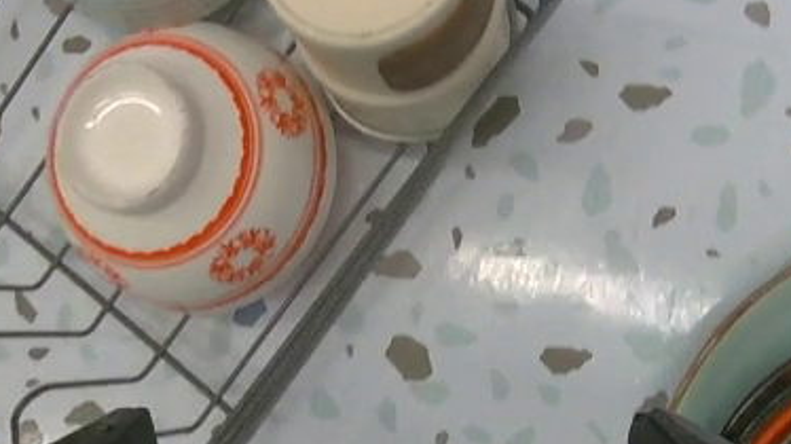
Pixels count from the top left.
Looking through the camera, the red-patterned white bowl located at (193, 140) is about 11 in away.
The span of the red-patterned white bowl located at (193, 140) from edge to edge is 4 in.
